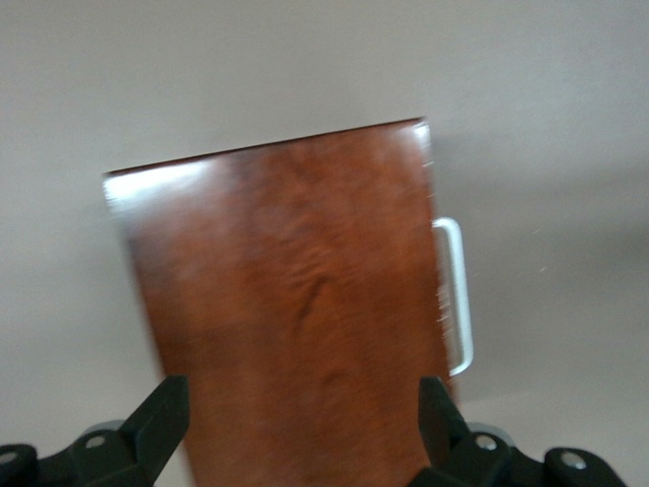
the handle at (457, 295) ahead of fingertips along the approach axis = 15.5 inches
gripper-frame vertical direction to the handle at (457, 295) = down
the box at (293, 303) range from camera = 13.2 inches
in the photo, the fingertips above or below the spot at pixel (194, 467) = above
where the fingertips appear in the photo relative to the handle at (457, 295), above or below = below
